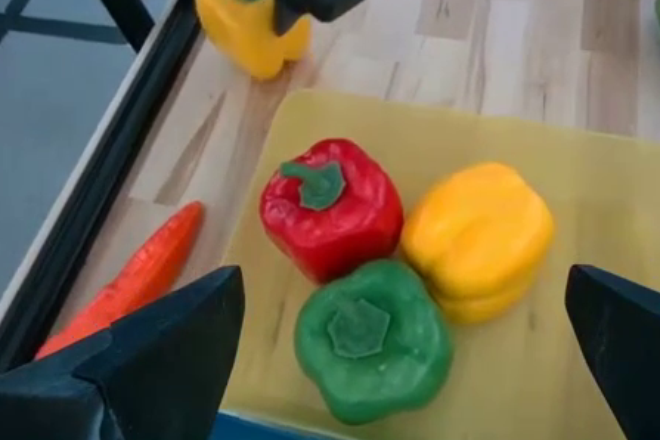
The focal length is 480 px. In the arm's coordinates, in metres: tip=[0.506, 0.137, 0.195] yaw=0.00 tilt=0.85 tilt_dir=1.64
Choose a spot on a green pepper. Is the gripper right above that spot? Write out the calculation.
Green pepper: at (369, 338)
Going straight down, the gripper lands at: (406, 376)
Error right in the image ~ -0.016 m
Error up in the image ~ 0.017 m
Image right, in the arm's axes = (cos(yaw), sin(yaw)) = (cos(0.00), sin(0.00)) = (1.000, 0.000)
Image up, in the arm's axes = (-sin(yaw), cos(yaw)) = (0.000, 1.000)
Move = error right * image right + error up * image up = -0.016 * (1.000, 0.000) + 0.017 * (0.000, 1.000) = (-0.016, 0.017) m
New position = tip + move = (0.506, 0.137) + (-0.016, 0.017) = (0.490, 0.154) m
Distance to move = sqrt((-0.016)**2 + 0.017**2) = 0.023 m
Lined up (within 0.02 m)? 0.023 >= 0.02, so no
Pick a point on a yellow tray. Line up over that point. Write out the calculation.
Yellow tray: at (623, 217)
Going straight down, the gripper lands at: (406, 376)
Error right in the image ~ 0.148 m
Error up in the image ~ 0.110 m
Image right, in the arm's axes = (cos(yaw), sin(yaw)) = (cos(0.00), sin(0.00)) = (1.000, 0.000)
Image up, in the arm's axes = (-sin(yaw), cos(yaw)) = (0.000, 1.000)
Move = error right * image right + error up * image up = 0.148 * (1.000, 0.000) + 0.110 * (0.000, 1.000) = (0.148, 0.110) m
New position = tip + move = (0.506, 0.137) + (0.148, 0.110) = (0.654, 0.247) m
Distance to move = sqrt(0.148**2 + 0.110**2) = 0.184 m
Lined up to begin with (within 0.02 m)? 0.184 >= 0.02, so no
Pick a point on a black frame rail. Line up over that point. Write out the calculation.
Black frame rail: at (138, 112)
Going straight down, the gripper lands at: (406, 376)
Error right in the image ~ -0.200 m
Error up in the image ~ 0.207 m
Image right, in the arm's axes = (cos(yaw), sin(yaw)) = (cos(0.00), sin(0.00)) = (1.000, 0.000)
Image up, in the arm's axes = (-sin(yaw), cos(yaw)) = (0.000, 1.000)
Move = error right * image right + error up * image up = -0.200 * (1.000, 0.000) + 0.207 * (0.000, 1.000) = (-0.200, 0.207) m
New position = tip + move = (0.506, 0.137) + (-0.200, 0.207) = (0.306, 0.344) m
Distance to move = sqrt((-0.200)**2 + 0.207**2) = 0.288 m
Lined up to begin with (within 0.02 m)? 0.288 >= 0.02, so no
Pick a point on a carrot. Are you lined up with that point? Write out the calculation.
Carrot: at (127, 284)
Going straight down, the gripper lands at: (406, 376)
Error right in the image ~ -0.170 m
Error up in the image ~ 0.064 m
Image right, in the arm's axes = (cos(yaw), sin(yaw)) = (cos(0.00), sin(0.00)) = (1.000, 0.000)
Image up, in the arm's axes = (-sin(yaw), cos(yaw)) = (0.000, 1.000)
Move = error right * image right + error up * image up = -0.170 * (1.000, 0.000) + 0.064 * (0.000, 1.000) = (-0.170, 0.064) m
New position = tip + move = (0.506, 0.137) + (-0.170, 0.064) = (0.336, 0.201) m
Distance to move = sqrt((-0.170)**2 + 0.064**2) = 0.182 m
Lined up (within 0.02 m)? 0.182 >= 0.02, so no
